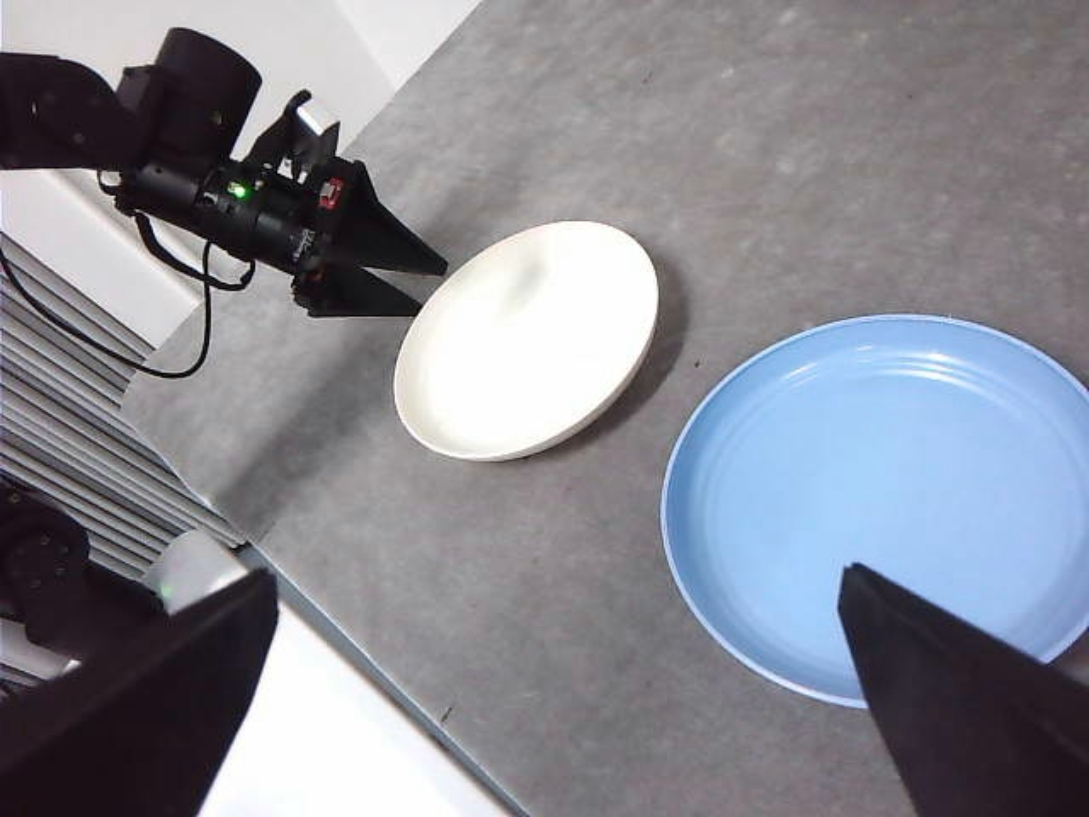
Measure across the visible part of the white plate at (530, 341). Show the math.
Physical span ≈ 19.5 cm
Edges: (403, 426), (650, 261)
Span in the image = √((650 − 403)² + (426 − 261)²) = 297 px
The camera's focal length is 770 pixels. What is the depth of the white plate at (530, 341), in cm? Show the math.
Distance = focal length × physical span / span in the image = 770 × 19.5 / 297 = 50.6 cm
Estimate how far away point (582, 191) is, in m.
0.61
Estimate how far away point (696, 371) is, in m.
0.46
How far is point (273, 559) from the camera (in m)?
0.54
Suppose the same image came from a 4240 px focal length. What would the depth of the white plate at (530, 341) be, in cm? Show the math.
Distance = focal length × physical span / span in the image = 4240 × 19.5 / 297 = 278.4 cm
